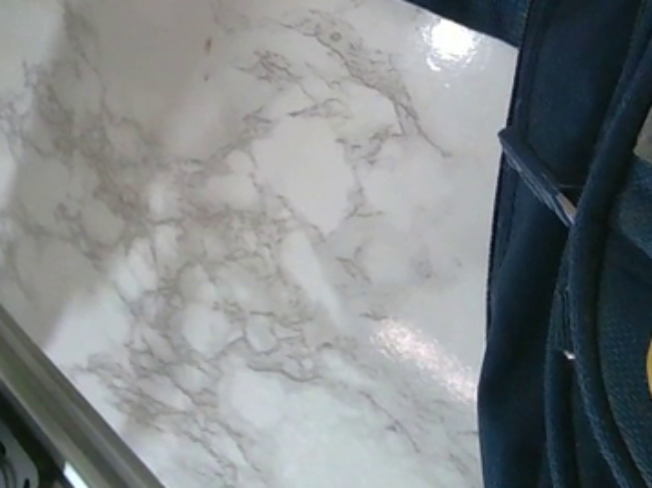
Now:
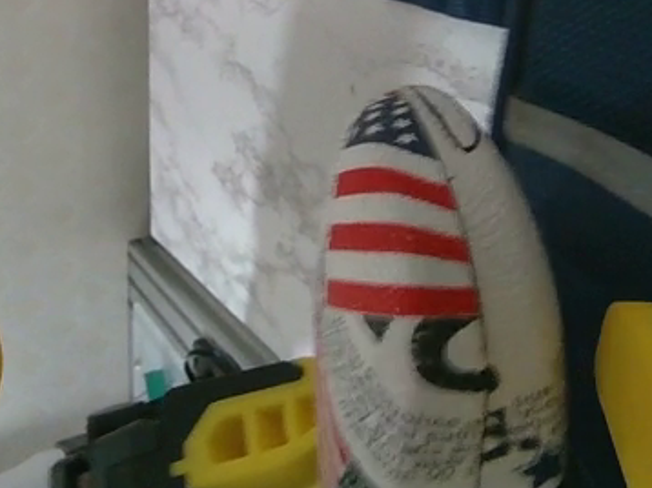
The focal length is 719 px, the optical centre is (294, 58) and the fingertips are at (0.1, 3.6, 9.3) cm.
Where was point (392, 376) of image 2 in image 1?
out of view
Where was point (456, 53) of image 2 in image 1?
[359, 30]
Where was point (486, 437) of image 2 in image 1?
out of view
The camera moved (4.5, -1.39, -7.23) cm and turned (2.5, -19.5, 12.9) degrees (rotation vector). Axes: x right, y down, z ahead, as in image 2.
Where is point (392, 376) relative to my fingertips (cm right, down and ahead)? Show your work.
In image 1: out of view, so can't triangulate
Estimated depth ≈ 8.8 cm
Right of the camera = (x − centre x) × depth ÷ focal length = (392 − 294) × 8.8 ÷ 719 = 1.2 cm
Down from the camera = (y − centre y) × depth ÷ focal length = (376 − 58) × 8.8 ÷ 719 = 3.9 cm
Offset = (right, down, depth) − fingertips = (1.2, 3.9, 8.8) − (0.1, 3.6, 9.3) = (1.1, 0.3, -0.5) cm
Between the fingers? yes
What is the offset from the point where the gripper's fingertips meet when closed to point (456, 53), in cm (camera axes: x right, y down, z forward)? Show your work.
In image 1: (359, 30)
Lens distortion: small
With the camera's turn undone = (359, 30) rotated by (-2.5, 19.5, -12.9) degrees = (616, 16)
Parallax in x = 616 − 456 = 160 px
Pixels from centre = 616 − 294 = 322 px
Depth = (focal length × move right − pixels from centre × move ahead) ÷ parallax = (719 × 4.5 − 322 × (-7.23)) ÷ 160 = (3235.5 − (-2328.06)) ÷ 160 = 5563.56 ÷ 160 = 34.8 cm
Right of the camera = (x − centre x) × depth ÷ focal length = (456 − 294) × 34.8 ÷ 719 = 7.8 cm
Down from the camera = (y − centre y) × depth ÷ focal length = (53 − 58) × 34.8 ÷ 719 = -0.2 cm
Offset = (right, down, depth) − fingertips = (7.8, -0.2, 34.8) − (0.1, 3.6, 9.3) = (7.7, -3.8, 25.5) cm
Between the fingers? no
